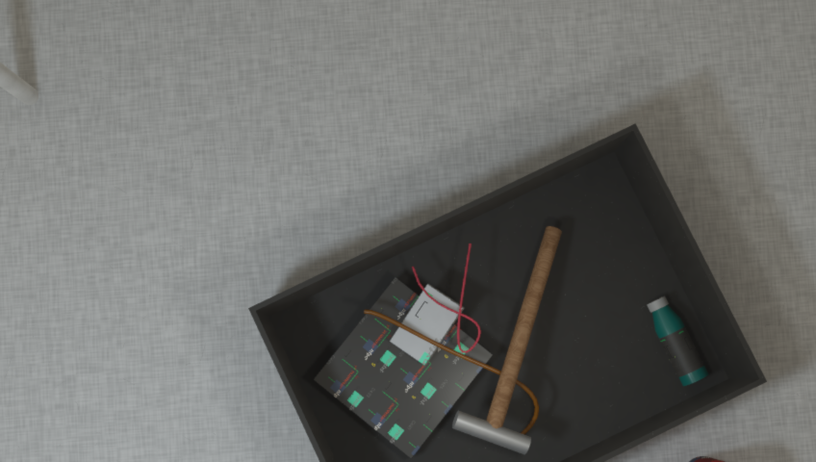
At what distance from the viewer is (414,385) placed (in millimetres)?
1852

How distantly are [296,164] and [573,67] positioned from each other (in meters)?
0.453

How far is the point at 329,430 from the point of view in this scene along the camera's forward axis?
74.18 inches

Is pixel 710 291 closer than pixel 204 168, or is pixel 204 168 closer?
pixel 710 291

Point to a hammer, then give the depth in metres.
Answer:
[514, 358], 1.808 metres

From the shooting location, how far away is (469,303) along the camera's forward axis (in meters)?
1.906

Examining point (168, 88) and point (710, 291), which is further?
point (168, 88)

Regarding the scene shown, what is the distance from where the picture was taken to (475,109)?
6.376 ft

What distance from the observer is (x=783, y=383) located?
6.218 ft

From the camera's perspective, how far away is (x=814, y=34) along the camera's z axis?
1.957 m

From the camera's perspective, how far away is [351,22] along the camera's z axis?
195.9cm

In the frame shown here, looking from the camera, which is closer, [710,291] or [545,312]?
[710,291]

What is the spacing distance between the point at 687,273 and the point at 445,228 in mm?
361

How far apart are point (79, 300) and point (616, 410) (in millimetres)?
828

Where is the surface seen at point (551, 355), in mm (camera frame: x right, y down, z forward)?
(217, 188, 1897)

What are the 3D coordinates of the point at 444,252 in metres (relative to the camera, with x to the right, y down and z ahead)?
(0.055, 0.033, 1.915)

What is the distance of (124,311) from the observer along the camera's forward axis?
1.908 metres

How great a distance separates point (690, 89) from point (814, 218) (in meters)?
0.274
